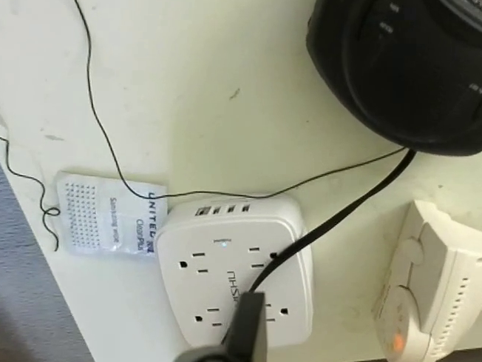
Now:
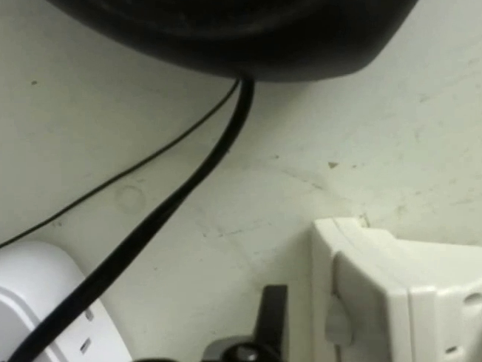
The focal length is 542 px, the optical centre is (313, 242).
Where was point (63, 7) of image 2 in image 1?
[352, 114]
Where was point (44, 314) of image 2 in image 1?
[299, 235]
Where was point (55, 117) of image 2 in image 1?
[311, 139]
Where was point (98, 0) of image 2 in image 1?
[370, 118]
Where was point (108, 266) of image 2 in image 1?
[333, 220]
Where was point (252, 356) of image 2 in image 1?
on the gripper
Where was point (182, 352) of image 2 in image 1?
[336, 261]
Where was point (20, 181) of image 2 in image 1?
[285, 164]
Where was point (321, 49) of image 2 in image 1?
[455, 151]
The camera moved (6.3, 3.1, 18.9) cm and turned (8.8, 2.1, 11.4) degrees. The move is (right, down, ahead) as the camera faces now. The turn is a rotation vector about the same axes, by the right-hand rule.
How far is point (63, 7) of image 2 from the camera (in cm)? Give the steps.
In image 1: (352, 114)
Lens distortion: small
Without the rotation = (352, 114) rotated by (-8.8, -2.1, -11.4) degrees = (314, 196)
Shift in x = 314 - 63 = 251 px
Pixels from centre = 314 - 313 = 1 px
Depth = (focal length * move right - pixels from centre * move ahead) / shift = (542 * 6.3 - 1 * 18.9) / 251 = (3414.6 - 18.9) / 251 = 3395.7 / 251 = 13.5 cm
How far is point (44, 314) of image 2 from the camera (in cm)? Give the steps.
In image 1: (299, 235)
Lens distortion: small
Without the rotation = (299, 235) rotated by (-8.8, -2.1, -11.4) degrees = (286, 323)
Shift in x = 286 - 44 = 242 px
Pixels from centre = 286 - 313 = -27 px
Depth = (focal length * move right - pixels from centre * move ahead) / shift = (542 * 6.3 - (-27) * 18.9) / 242 = (3414.6 - (-510.3)) / 242 = 3924.9 / 242 = 16.2 cm
